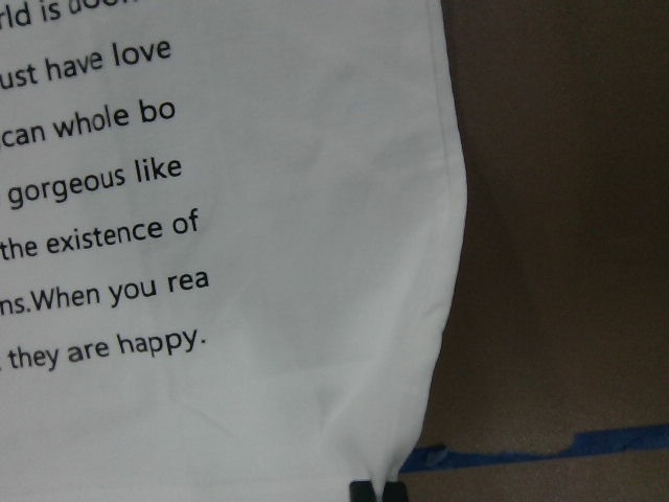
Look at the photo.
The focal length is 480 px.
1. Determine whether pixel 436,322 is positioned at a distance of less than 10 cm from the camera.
No.
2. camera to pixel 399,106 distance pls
The camera is 18.2 cm from pixel 399,106.
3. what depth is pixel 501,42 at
Around 17.9 cm.
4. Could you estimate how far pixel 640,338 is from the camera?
18.7 cm from the camera.
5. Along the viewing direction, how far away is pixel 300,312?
It's roughly 19.3 cm from the lens.
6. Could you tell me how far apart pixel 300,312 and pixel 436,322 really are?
About 5.3 cm.
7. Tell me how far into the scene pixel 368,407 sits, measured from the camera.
Close to 17.4 cm.
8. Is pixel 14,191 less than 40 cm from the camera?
Yes.
